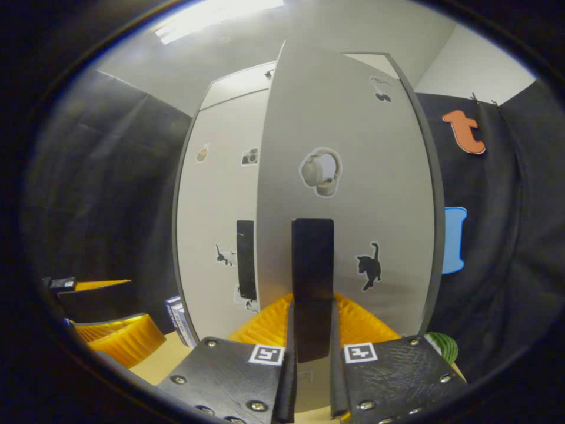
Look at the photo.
1. Could you estimate how far point (438, 338) is from the camera? Report lengths in cm.
It's about 33.5 cm away.
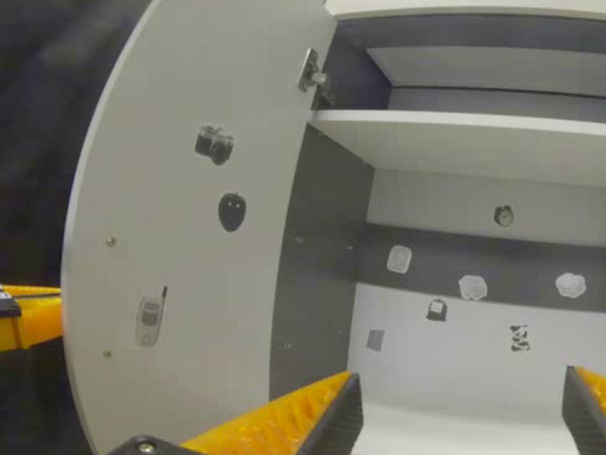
2. Could you estimate how far point (237, 450) is from the camera? Report lengths in cm.
It's about 9.9 cm away.
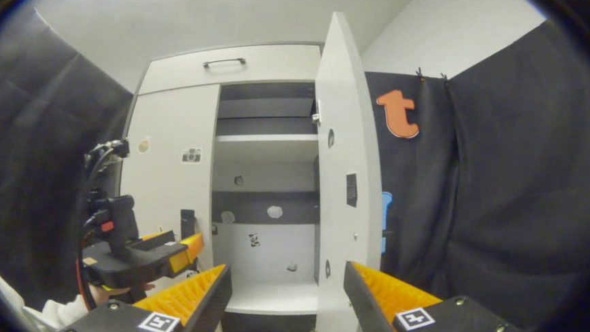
3. Could you estimate how far point (433, 147) is from the camera? Report lengths in cm.
It's about 72.8 cm away.
